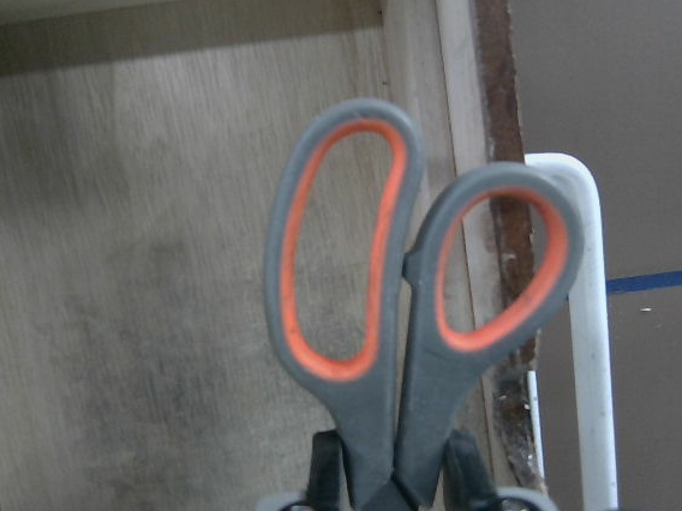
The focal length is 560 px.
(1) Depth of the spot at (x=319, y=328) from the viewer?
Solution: 0.217 metres
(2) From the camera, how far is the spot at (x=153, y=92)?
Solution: 0.200 metres
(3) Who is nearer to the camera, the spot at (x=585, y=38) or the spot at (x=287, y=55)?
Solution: the spot at (x=287, y=55)
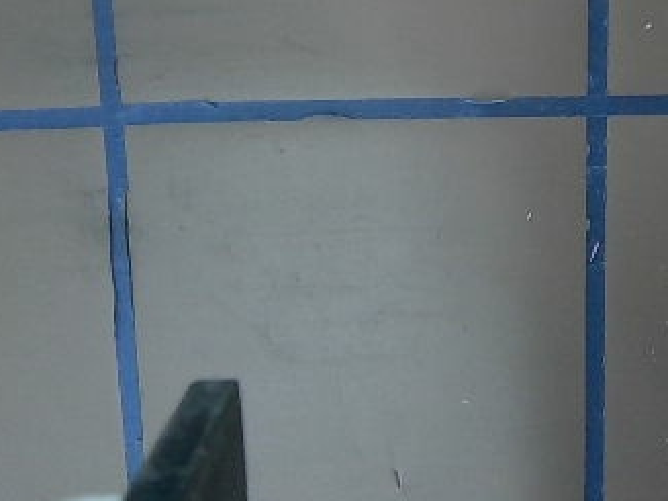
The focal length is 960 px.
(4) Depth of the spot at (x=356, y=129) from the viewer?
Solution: 0.469 metres
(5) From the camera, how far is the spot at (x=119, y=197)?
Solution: 0.494 metres
